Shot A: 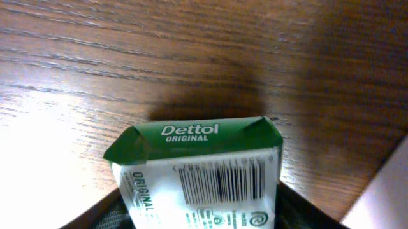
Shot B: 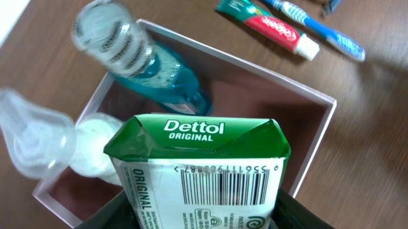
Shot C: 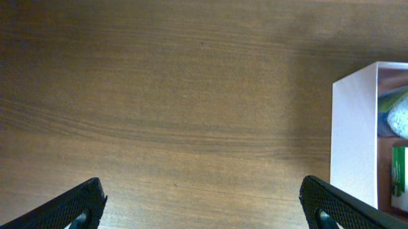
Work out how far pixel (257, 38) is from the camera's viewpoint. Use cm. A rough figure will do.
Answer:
36 cm
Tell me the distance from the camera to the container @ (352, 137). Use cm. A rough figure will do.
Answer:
27 cm
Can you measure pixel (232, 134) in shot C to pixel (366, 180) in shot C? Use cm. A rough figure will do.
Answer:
18 cm
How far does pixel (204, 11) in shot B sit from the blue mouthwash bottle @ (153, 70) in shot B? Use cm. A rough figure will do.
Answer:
21 cm
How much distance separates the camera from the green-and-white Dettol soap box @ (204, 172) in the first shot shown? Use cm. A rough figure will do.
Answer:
6 cm
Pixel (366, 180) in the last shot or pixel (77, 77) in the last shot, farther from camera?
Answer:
pixel (77, 77) in the last shot
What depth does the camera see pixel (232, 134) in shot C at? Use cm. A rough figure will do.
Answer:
34 cm
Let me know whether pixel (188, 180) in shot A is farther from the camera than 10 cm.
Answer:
no
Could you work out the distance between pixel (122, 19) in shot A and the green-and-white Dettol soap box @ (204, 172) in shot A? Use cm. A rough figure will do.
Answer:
6 cm
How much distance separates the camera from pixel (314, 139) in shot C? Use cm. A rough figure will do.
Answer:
33 cm
